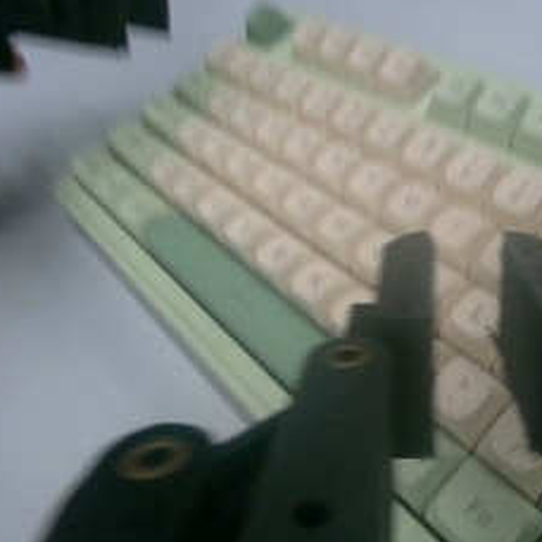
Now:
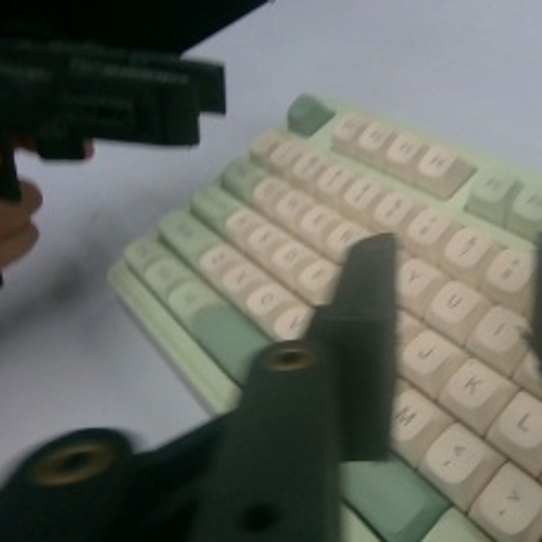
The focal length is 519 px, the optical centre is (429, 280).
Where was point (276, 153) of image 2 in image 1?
[233, 62]
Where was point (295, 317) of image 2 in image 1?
[247, 222]
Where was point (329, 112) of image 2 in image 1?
[288, 20]
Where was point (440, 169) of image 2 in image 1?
[402, 73]
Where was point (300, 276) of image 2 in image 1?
[255, 182]
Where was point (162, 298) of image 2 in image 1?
[111, 210]
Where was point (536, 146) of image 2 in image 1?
[506, 61]
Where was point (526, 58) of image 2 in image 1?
out of view
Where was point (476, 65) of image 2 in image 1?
out of view
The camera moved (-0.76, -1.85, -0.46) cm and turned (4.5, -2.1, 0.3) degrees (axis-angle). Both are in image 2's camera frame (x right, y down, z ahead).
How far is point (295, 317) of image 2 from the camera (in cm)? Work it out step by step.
Match in image 1: (247, 222)
Lens distortion: small
Without the rotation = (247, 222) rotated by (-4.5, 2.1, -0.3) degrees = (269, 264)
Shift in y = 264 - 317 = -53 px
Pixels from centre = 264 - 280 = -16 px
Depth = (focal length * move down - pixels from centre * move ahead) / shift = (519 * (-1.85) - (-16) * (-0.46)) / (-53) = (-960.15 - 7.36) / (-53) = -967.51 / (-53) = 18.3 cm
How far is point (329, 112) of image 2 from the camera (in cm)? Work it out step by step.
Match in image 1: (288, 20)
Lens distortion: small
Without the rotation = (288, 20) rotated by (-4.5, 2.1, -0.3) degrees = (312, 72)
Shift in y = 72 - 112 = -40 px
Pixels from centre = 72 - 280 = -208 px
Depth = (focal length * move down - pixels from centre * move ahead) / shift = (519 * (-1.85) - (-208) * (-0.46)) / (-40) = (-960.15 - 95.68) / (-40) = -1055.83 / (-40) = 26.4 cm
